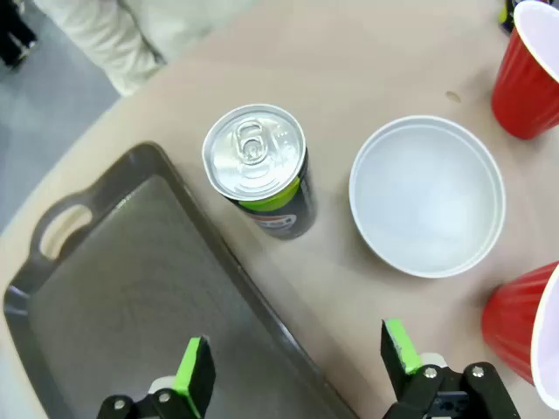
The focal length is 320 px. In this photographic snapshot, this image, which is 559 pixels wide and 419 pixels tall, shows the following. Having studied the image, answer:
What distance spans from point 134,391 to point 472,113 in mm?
431

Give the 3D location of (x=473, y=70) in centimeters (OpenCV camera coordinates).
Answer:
(22.4, -16.3, 27.6)

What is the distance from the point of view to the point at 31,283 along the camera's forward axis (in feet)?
0.966

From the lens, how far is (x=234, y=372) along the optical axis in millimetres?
248

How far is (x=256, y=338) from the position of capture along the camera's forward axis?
0.819 ft

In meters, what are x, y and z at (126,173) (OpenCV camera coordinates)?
(-0.148, -0.044, 0.295)

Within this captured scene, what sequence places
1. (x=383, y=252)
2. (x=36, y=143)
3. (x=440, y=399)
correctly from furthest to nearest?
1. (x=36, y=143)
2. (x=383, y=252)
3. (x=440, y=399)

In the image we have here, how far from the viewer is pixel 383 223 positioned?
24.0cm

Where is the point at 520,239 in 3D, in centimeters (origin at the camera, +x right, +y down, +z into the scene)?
(23.6, 2.2, 23.7)

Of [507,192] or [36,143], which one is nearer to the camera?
[507,192]

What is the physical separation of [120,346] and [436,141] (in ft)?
1.145

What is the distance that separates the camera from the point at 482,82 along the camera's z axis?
0.272 meters

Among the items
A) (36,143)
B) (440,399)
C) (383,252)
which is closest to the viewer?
(440,399)

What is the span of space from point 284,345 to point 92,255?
209 millimetres

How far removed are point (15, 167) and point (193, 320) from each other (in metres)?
1.726

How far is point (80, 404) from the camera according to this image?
0.252 meters

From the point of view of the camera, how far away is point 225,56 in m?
0.292

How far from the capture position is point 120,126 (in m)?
0.298

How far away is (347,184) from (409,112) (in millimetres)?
97

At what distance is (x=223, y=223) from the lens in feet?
0.849

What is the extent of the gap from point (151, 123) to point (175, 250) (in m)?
0.129

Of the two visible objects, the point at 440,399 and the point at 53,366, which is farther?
the point at 53,366

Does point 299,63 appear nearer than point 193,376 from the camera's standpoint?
No
